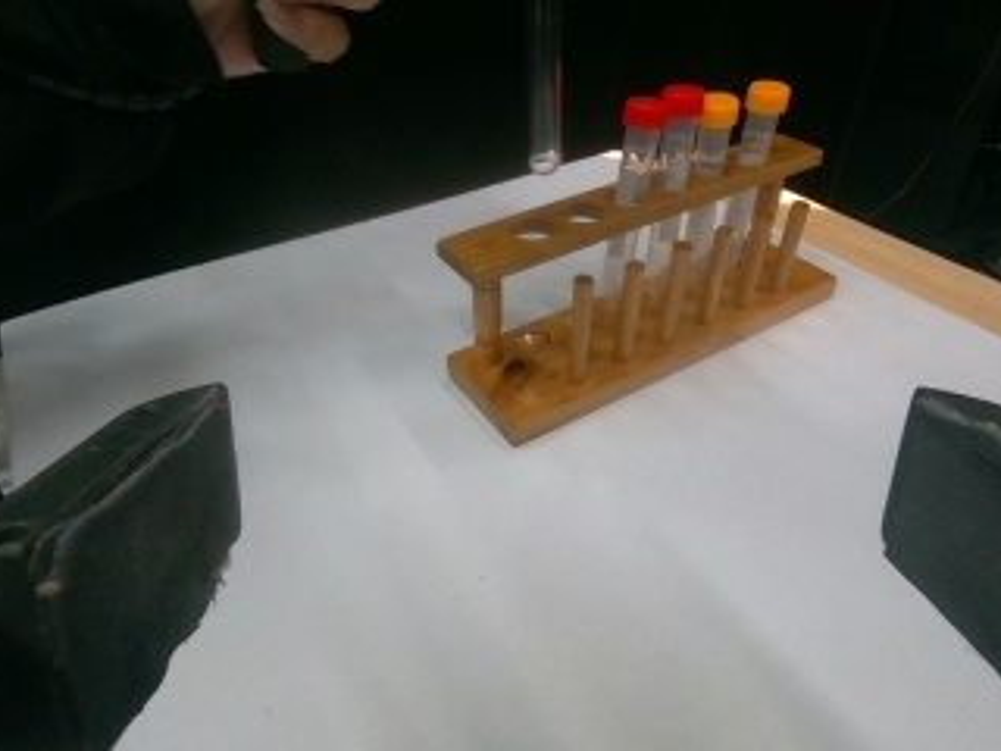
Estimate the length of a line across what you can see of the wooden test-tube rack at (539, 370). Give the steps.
Real size ~ 19.5 cm
Edge pixels: (469, 344), (799, 234)
Size in pixels = sqrt((799 - 469)**2 + (344 - 234)**2) = 348 px
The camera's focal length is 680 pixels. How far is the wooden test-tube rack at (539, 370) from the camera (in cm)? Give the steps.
Distance = focal length * real size / size in pixels = 680 * 19.5 / 348 = 38.1 cm
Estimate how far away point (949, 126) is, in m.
1.25
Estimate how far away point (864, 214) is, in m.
1.42
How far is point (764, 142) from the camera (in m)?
0.37
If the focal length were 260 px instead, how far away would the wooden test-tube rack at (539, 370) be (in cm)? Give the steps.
Distance = focal length * real size / size in pixels = 260 * 19.5 / 348 = 14.6 cm
